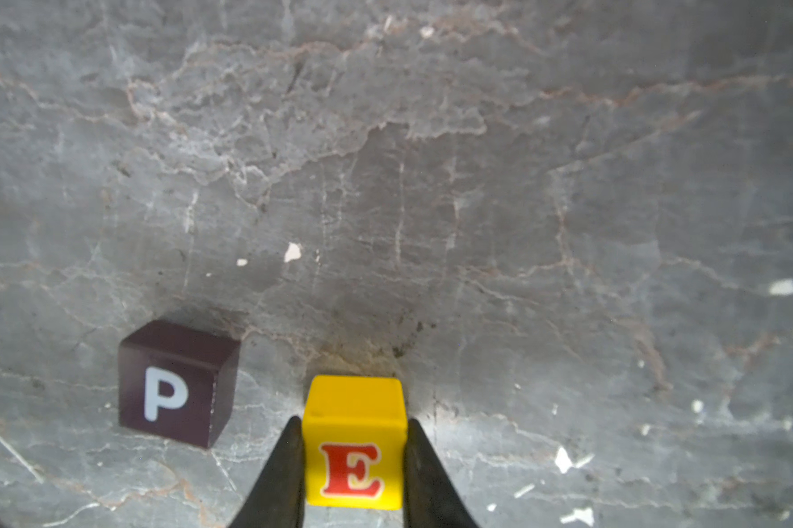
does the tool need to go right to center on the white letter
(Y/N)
N
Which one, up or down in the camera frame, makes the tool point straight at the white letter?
Up, in the camera frame.
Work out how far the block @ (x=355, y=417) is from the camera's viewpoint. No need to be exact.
8 cm, roughly.
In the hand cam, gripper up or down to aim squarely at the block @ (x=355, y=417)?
Shift up.
